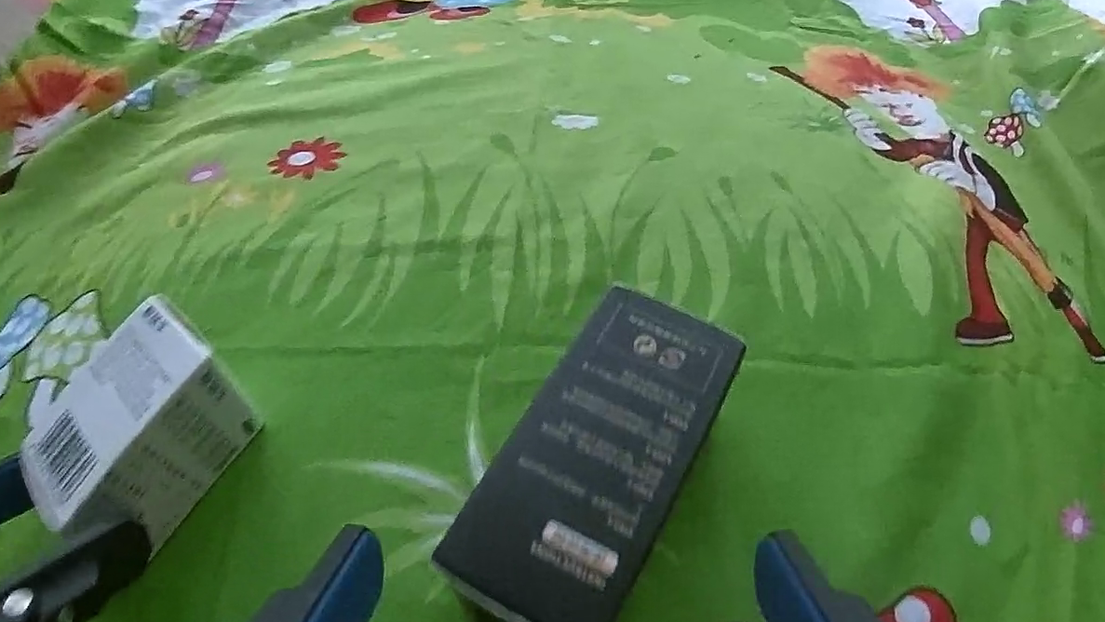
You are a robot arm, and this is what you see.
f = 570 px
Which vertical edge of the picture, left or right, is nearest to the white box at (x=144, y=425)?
left

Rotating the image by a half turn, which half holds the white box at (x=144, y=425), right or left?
right

